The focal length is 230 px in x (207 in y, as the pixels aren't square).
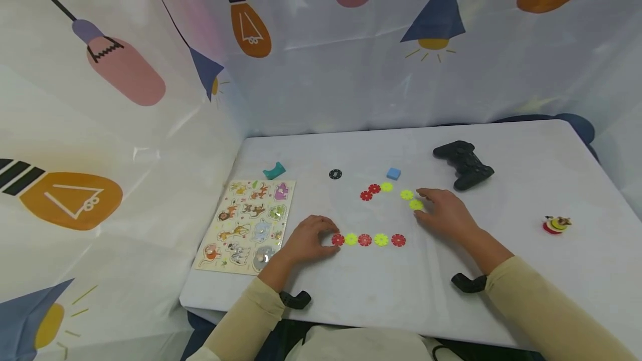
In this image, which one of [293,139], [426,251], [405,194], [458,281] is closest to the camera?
[458,281]

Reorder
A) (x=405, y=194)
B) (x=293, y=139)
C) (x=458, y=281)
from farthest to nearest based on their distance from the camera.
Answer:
1. (x=293, y=139)
2. (x=405, y=194)
3. (x=458, y=281)

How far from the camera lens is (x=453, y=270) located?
47.6 centimetres

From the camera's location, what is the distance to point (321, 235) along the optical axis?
572 mm

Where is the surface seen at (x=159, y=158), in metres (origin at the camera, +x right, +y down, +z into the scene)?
(-0.339, -0.054, 0.482)

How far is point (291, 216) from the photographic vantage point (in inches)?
24.61

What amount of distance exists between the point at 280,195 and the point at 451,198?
1.433ft

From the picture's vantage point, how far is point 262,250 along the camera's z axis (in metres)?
0.58

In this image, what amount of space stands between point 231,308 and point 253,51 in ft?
2.10

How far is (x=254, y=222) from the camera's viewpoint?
63.5 cm

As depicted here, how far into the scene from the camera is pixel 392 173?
63.5 cm

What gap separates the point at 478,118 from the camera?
2.252ft

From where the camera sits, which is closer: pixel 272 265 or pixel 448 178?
pixel 272 265

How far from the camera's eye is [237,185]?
0.72 m

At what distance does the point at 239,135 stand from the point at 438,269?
0.74 meters

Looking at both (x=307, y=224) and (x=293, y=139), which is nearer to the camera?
(x=307, y=224)

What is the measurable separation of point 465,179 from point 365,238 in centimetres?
29.7

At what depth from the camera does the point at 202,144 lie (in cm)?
58.6

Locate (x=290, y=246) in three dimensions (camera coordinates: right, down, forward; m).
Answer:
(-0.067, 0.155, 0.492)

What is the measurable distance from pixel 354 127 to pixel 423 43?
31.1 centimetres

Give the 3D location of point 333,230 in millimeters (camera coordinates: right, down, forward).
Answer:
(30, 134, 563)

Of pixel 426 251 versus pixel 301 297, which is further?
pixel 426 251

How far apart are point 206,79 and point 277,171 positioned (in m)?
0.32
